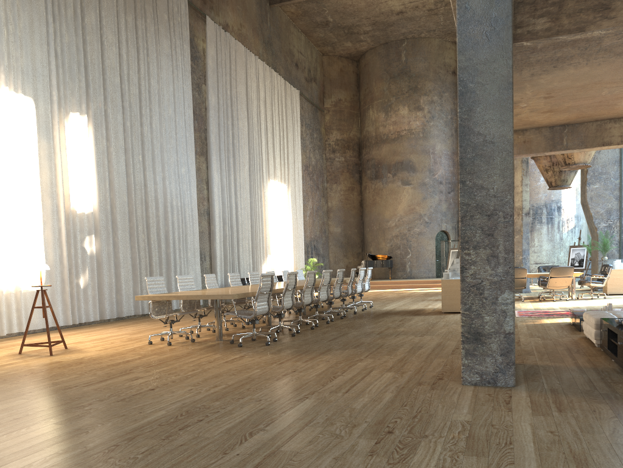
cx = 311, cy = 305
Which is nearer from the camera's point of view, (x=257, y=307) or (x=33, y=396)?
(x=33, y=396)

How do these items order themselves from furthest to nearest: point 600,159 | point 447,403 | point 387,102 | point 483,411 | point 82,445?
point 387,102, point 600,159, point 447,403, point 483,411, point 82,445

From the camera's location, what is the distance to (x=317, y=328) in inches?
371

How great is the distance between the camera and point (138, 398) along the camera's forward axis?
15.3 feet

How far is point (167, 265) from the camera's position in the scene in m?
14.1

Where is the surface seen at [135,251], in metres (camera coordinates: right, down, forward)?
(-4.19, -1.31, 12.75)

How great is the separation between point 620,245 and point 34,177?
16.2 meters

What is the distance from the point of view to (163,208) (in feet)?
45.7

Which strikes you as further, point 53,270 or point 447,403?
point 53,270

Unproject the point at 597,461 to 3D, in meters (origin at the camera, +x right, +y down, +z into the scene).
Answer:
(1.53, 0.83, 2.86)

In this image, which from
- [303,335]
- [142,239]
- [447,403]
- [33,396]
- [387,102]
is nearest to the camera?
[447,403]

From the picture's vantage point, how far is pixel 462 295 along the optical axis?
4682 millimetres

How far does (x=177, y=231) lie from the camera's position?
1449 cm

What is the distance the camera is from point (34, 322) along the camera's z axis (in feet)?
33.0

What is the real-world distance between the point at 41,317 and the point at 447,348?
772 centimetres

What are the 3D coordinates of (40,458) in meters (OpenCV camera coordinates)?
(-1.63, 0.91, 3.22)

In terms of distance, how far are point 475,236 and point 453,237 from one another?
73.5 feet

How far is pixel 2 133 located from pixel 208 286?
451 centimetres

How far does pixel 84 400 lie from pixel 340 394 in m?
2.24

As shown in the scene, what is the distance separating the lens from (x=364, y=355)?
6.46 meters

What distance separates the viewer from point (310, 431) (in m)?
3.57

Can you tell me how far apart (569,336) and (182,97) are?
468 inches
